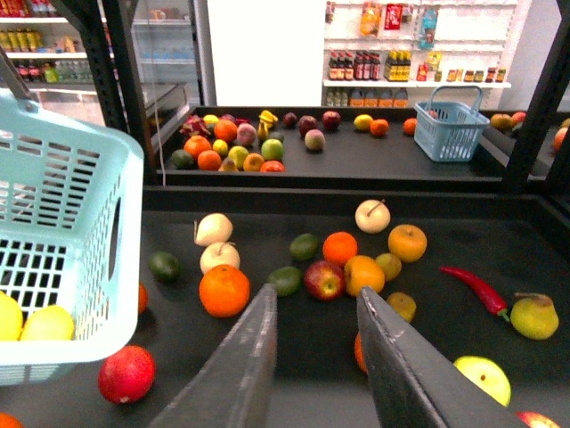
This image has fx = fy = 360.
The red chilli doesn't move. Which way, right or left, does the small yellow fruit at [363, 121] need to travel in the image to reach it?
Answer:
right
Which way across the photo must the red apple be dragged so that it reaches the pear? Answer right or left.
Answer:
right
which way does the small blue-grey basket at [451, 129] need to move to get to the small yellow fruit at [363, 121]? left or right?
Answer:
left
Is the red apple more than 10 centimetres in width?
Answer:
nope
